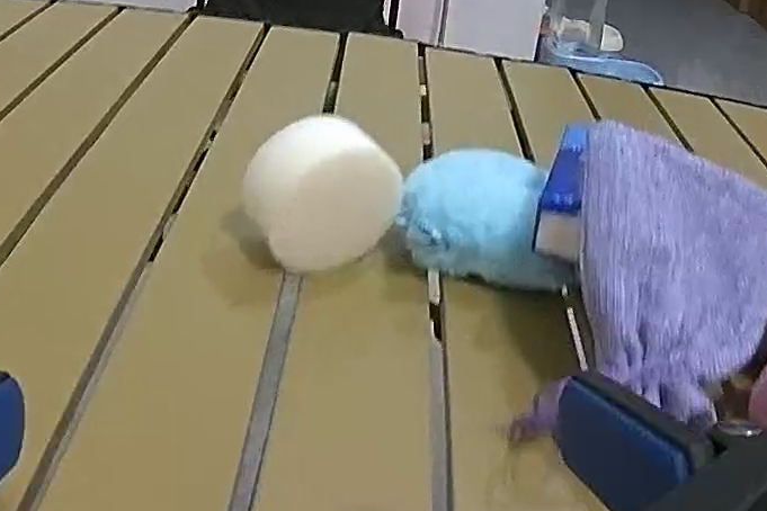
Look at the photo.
Poking the purple cloth pouch so it moves toward the image's vertical centre line: right or left side?
right
If the fluffy light blue ball stays put and the white foam roll is nudged so they separate, which way is the white foam roll nudged, right or left, as the camera sees it?
left
Starting your eye at the white foam roll in the image and moving it to the purple cloth pouch, does your gaze move right or left?
right
